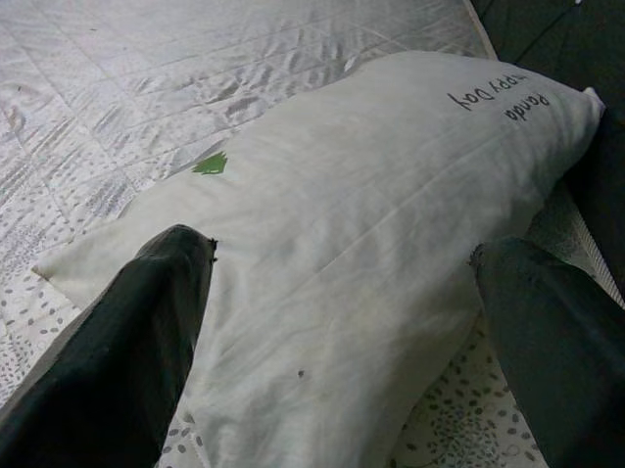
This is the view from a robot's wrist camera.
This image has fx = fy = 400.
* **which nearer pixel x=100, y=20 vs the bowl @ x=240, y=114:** not found
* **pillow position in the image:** x=371, y=215
